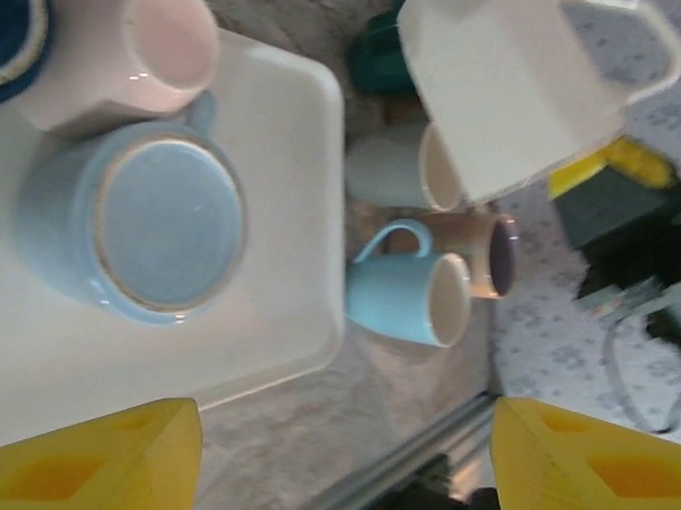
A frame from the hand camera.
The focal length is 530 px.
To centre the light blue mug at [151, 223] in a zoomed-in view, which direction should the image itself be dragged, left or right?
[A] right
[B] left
A
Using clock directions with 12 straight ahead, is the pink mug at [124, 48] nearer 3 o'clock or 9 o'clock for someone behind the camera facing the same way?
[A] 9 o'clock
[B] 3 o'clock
A
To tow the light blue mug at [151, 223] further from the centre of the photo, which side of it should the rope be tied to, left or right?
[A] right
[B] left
B
